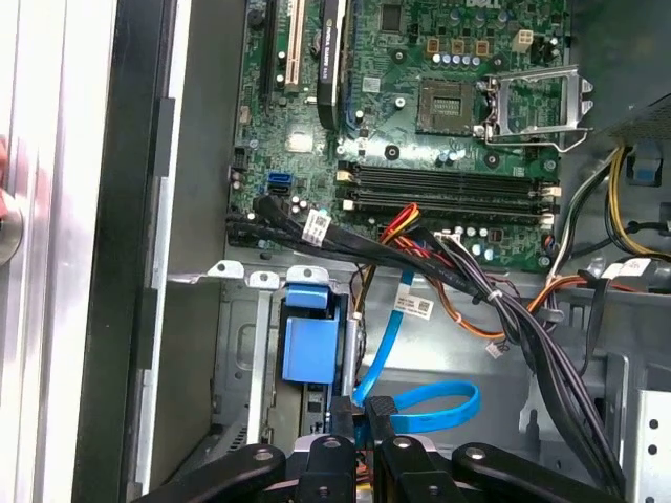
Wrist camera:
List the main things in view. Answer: Circuit board, cables, metal case, black gripper
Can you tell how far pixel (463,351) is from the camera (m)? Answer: The z-distance from the camera to pixel (463,351) is 0.325 m.
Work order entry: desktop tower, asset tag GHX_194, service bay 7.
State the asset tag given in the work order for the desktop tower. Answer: The asset tag for the desktop tower is GHX_194.
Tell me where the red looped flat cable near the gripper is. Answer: The looped flat cable near the gripper is blue, not red.
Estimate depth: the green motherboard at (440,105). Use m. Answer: From the viewpoint of this photo, the green motherboard at (440,105) is 0.315 m away.
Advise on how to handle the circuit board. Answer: Hold it by the edges and avoid static.
